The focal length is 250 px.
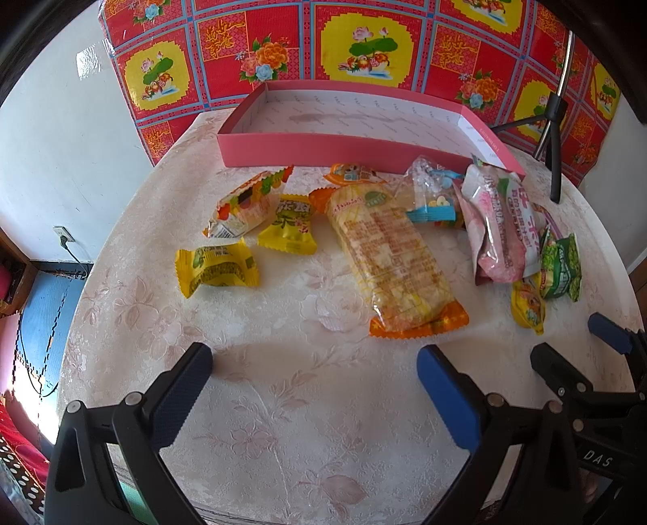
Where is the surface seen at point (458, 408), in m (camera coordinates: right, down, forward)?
(0.051, 0.046, 0.066)

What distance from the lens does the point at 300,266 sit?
13.7 cm

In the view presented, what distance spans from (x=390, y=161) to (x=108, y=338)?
9.19 inches

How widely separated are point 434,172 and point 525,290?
9.6cm

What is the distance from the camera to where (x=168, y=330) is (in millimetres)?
116

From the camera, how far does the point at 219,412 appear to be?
0.315ft

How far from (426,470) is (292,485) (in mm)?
62

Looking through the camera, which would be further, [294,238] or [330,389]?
[294,238]

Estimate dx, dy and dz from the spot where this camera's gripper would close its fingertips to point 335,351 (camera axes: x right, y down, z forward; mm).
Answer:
(11, 1, -17)

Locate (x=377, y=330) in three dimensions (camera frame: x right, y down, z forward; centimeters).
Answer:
(3.0, 2.6, 10.8)

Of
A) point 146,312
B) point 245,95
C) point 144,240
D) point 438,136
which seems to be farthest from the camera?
point 245,95

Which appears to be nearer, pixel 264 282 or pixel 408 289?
pixel 408 289

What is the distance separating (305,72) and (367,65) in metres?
0.08

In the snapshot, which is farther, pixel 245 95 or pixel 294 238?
pixel 245 95

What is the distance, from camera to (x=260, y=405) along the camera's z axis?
0.10 m

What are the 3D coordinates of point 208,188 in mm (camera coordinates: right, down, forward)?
(-82, -68, 175)

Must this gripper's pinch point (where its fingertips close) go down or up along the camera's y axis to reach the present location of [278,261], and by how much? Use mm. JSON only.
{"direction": "up", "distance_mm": 42}

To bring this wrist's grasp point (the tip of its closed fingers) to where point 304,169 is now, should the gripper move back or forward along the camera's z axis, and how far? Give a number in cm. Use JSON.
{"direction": "forward", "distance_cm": 5.4}

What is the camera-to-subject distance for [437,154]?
0.16m

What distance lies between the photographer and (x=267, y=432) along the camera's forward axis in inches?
3.64

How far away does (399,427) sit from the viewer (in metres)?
0.09

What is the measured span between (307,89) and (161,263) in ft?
0.91

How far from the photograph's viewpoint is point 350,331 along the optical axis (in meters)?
0.12

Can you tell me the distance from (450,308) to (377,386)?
52mm

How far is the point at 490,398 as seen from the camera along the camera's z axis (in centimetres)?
6.1

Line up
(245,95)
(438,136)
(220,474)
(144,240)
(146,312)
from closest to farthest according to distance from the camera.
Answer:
(220,474), (146,312), (144,240), (438,136), (245,95)

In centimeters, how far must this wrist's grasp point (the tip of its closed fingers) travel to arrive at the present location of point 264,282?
4.0
